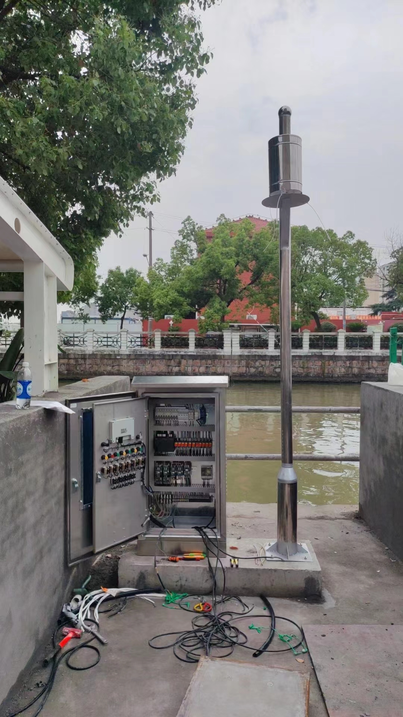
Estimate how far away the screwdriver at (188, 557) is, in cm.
326.0
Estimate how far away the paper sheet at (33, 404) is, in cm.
265.8
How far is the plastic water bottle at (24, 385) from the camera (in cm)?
257.8
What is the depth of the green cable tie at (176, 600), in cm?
309.6
